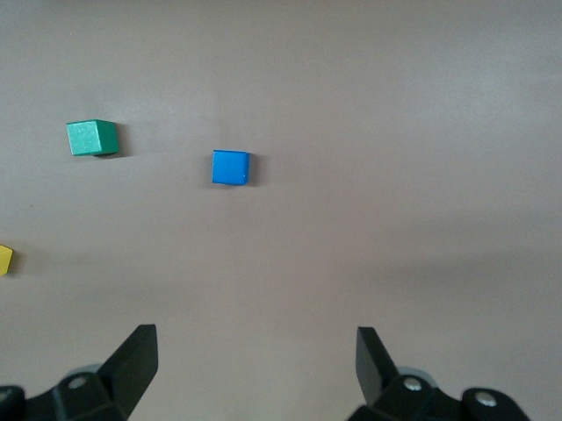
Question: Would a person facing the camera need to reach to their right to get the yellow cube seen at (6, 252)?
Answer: yes

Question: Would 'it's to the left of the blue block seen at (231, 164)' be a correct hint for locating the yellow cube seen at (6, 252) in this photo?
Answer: yes

